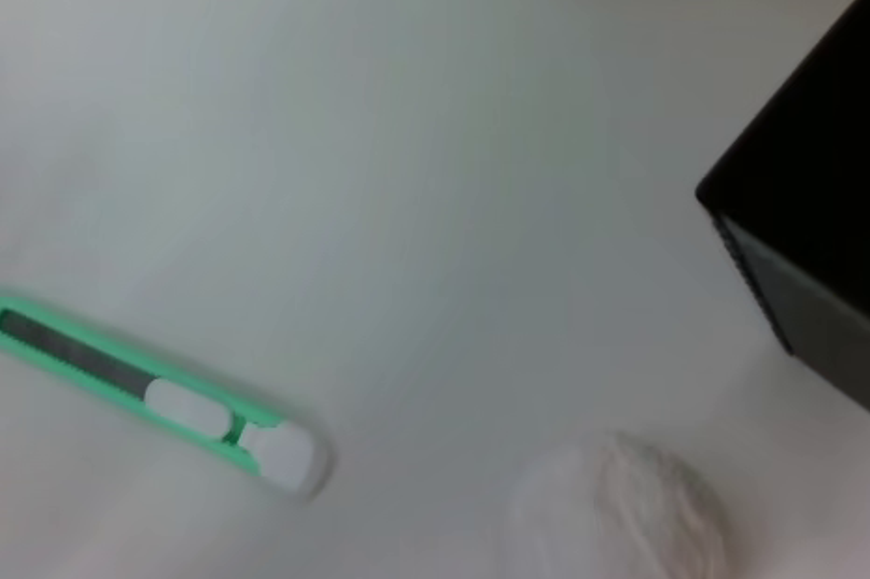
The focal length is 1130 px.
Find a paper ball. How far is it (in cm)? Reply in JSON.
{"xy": [620, 514], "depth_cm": 25.1}
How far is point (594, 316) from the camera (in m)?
0.269
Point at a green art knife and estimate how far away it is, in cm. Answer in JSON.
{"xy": [150, 396], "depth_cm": 30.2}
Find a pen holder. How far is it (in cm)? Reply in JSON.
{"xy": [859, 241], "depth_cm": 24.5}
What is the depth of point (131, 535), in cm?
29.9
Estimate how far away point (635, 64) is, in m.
0.289
